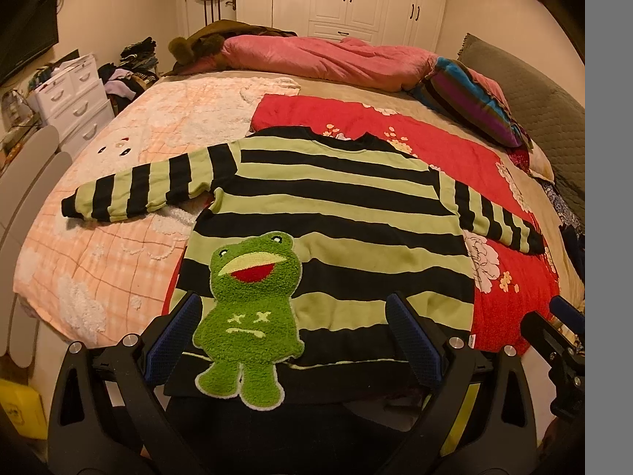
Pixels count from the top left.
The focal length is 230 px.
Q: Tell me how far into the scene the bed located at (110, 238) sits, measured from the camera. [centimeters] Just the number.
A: 29
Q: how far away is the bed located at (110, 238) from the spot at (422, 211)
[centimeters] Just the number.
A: 54
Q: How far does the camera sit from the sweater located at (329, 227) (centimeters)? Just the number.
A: 30
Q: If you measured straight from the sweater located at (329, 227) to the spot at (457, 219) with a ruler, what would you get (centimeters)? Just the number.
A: 24
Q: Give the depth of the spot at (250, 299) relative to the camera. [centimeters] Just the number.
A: 24
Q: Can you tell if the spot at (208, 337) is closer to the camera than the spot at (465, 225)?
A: Yes
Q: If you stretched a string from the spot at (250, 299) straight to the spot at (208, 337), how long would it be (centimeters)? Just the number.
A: 7
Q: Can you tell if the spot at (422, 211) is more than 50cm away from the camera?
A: No
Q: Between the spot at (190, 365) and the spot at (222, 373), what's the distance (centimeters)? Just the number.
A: 3
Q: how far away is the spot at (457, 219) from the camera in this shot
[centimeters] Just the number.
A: 32
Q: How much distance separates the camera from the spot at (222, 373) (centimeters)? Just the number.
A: 15
